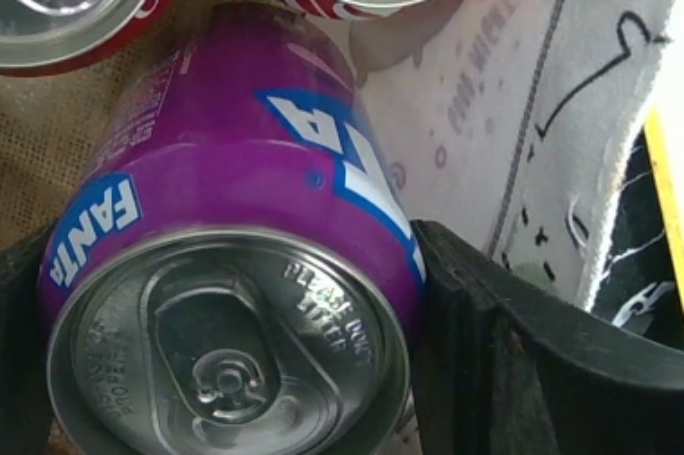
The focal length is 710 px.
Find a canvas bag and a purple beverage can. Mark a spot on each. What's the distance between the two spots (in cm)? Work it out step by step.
Canvas bag: pixel (503, 132), depth ≈ 13.2 cm
Purple beverage can: pixel (234, 267), depth ≈ 9.7 cm
Offset in the image plane ≈ 5.1 cm
Depth offset = 13.2 - 9.7 = 3.5 cm
Straight-line distance = sqrt(offset in the image plane^2 + depth offset^2) = sqrt(5.1^2 + 3.5^2) = 6.2 cm
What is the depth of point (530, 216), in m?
0.123
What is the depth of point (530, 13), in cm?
12.5
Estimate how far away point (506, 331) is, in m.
0.089
